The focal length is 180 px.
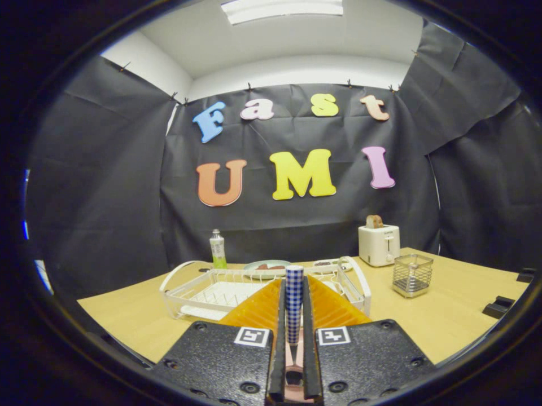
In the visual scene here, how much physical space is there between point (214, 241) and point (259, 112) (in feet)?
3.089

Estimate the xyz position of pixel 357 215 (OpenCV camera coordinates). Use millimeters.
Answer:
(447, 75, 873)

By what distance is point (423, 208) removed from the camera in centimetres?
77.8

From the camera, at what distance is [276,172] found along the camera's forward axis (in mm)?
979

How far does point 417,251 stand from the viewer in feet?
1.981

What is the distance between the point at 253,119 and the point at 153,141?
693 mm

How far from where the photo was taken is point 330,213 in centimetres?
90.1

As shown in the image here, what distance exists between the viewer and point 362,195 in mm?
884

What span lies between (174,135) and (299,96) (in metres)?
0.924

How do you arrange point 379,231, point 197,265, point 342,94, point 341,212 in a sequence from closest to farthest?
1. point 379,231
2. point 197,265
3. point 341,212
4. point 342,94

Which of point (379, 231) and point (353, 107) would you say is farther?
point (353, 107)

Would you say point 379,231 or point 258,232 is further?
point 258,232

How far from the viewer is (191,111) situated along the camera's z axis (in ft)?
3.672

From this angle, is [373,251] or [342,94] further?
[342,94]

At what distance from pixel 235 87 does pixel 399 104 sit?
129.9 cm

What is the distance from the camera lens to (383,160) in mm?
885

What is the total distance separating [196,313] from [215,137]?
43.11 inches

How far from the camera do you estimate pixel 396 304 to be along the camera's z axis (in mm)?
251

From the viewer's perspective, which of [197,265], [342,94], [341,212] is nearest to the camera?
[197,265]

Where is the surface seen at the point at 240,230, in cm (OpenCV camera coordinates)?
(-16.3, 16.6, 95.5)

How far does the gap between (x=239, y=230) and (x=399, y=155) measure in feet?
3.552

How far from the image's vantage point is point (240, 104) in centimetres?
109.5

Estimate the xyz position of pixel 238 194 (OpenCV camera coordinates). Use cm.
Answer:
(-17.8, -5.1, 98.5)
